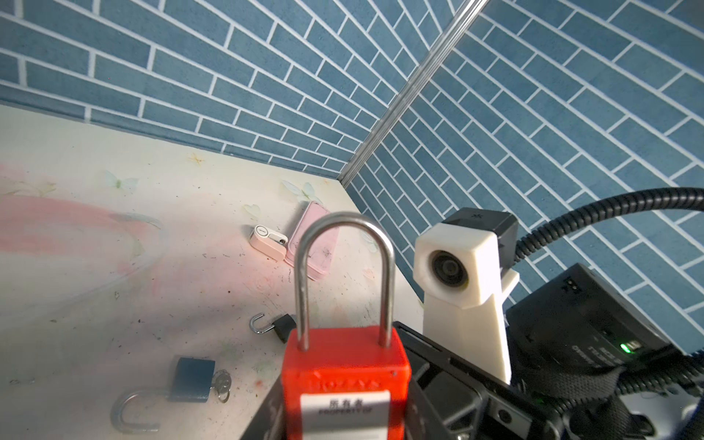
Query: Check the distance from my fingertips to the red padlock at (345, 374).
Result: approx 0.026 meters
